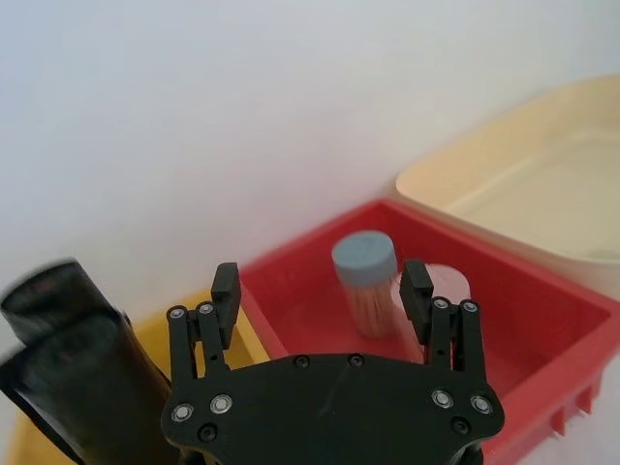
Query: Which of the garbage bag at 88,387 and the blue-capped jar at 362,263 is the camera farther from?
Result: The blue-capped jar.
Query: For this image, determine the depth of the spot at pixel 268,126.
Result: About 0.344 metres.
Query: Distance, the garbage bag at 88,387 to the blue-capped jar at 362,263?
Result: About 0.199 metres.
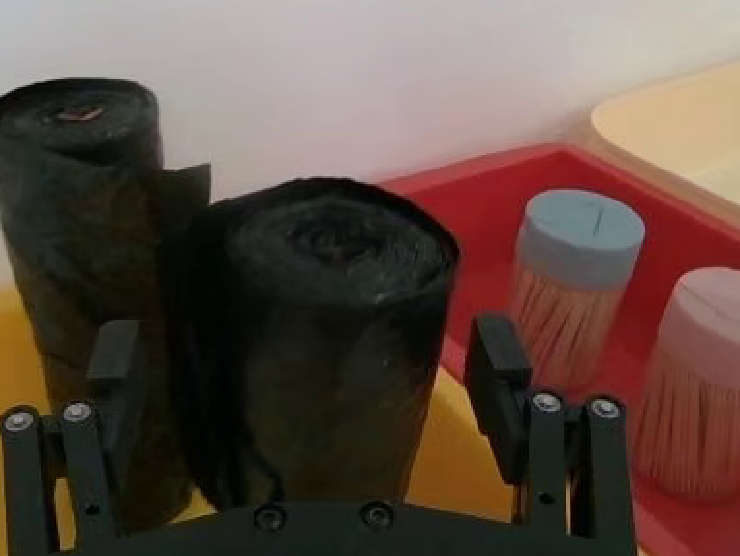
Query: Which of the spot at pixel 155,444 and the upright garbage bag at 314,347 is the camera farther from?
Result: The spot at pixel 155,444.
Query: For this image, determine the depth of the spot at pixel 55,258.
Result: About 0.199 metres.
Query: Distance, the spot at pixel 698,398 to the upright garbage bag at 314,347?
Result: About 0.209 metres.
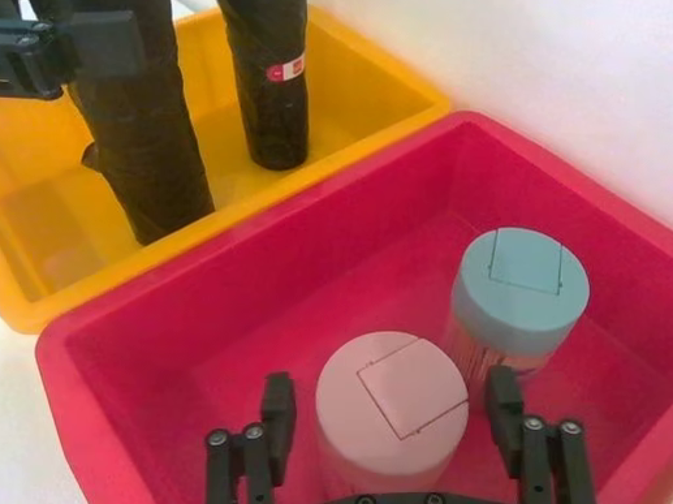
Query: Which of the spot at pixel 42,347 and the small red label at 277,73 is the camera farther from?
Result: The small red label at 277,73.
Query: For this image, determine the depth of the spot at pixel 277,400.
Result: About 0.148 metres.
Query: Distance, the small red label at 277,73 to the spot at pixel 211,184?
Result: About 0.086 metres.
